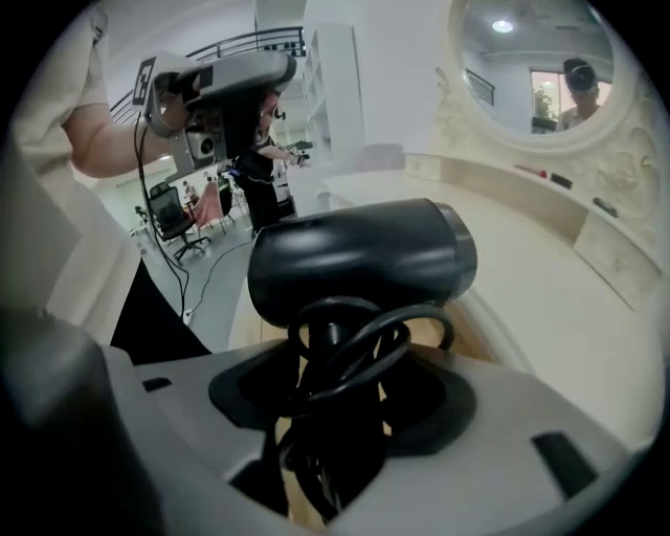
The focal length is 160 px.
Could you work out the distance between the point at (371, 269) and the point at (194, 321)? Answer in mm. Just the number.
1600
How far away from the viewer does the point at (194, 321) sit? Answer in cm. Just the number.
101.3
